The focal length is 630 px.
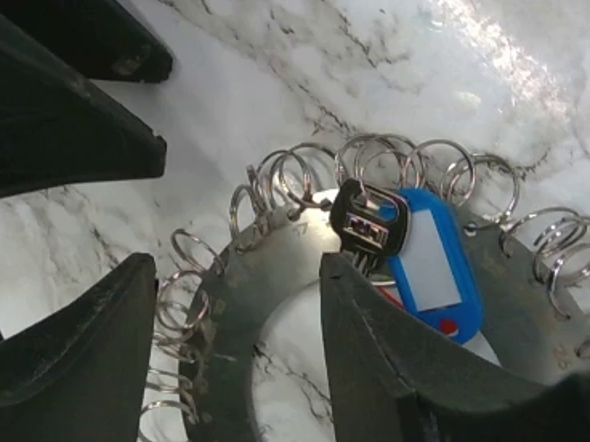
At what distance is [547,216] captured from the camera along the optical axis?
189 mm

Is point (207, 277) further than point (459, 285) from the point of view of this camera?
Yes

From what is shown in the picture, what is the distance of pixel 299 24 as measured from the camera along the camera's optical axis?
213 millimetres

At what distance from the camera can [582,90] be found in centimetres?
18.4

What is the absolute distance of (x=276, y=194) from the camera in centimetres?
21.8

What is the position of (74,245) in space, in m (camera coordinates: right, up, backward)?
(-0.089, -0.010, -0.249)

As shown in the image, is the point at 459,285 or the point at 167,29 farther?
the point at 167,29

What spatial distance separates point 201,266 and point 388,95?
9.0 cm

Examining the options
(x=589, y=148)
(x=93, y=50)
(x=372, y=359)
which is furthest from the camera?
(x=93, y=50)

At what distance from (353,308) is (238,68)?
13.8 centimetres

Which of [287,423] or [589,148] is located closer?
[589,148]

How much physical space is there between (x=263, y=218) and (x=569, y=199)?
0.096 m

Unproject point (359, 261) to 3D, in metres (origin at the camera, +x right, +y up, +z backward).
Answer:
(0.020, -0.012, -0.197)

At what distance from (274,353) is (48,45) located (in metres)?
0.133

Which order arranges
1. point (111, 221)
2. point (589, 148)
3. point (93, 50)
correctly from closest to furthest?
point (589, 148), point (93, 50), point (111, 221)

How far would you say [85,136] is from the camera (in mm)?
171

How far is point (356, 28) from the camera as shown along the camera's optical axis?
0.676ft

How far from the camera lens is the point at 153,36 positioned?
233mm

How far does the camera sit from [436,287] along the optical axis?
0.189 m

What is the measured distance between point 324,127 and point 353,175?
19mm

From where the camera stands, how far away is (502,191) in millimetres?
193

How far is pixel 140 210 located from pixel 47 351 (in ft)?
0.504

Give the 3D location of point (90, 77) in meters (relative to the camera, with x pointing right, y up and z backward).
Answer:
(-0.074, 0.052, -0.222)
